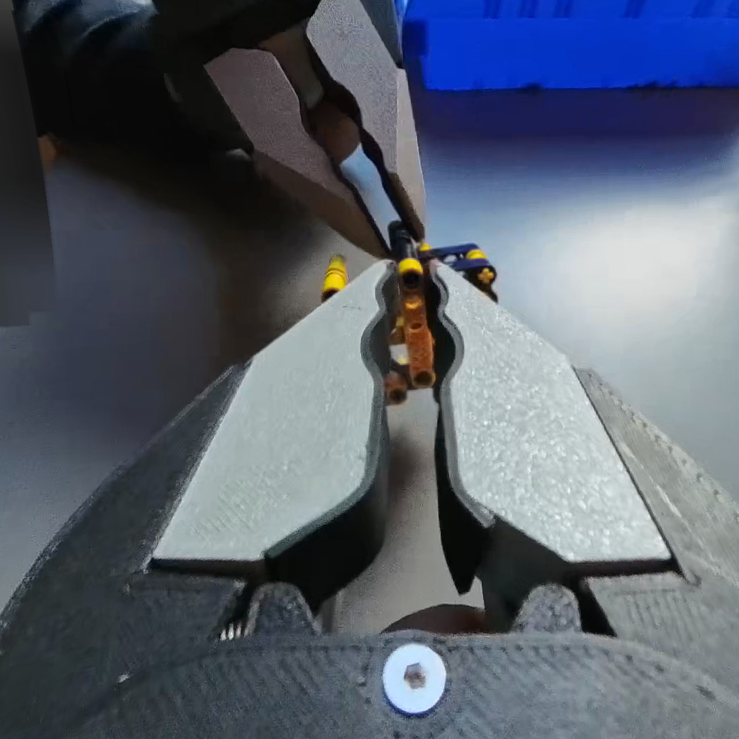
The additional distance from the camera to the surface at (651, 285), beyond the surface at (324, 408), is 15.7 cm.
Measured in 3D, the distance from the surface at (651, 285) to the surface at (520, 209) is 8.1 cm.
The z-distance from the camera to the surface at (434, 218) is 28.0 cm.
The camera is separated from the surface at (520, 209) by 28.1 cm.
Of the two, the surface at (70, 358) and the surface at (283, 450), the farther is the surface at (70, 358).
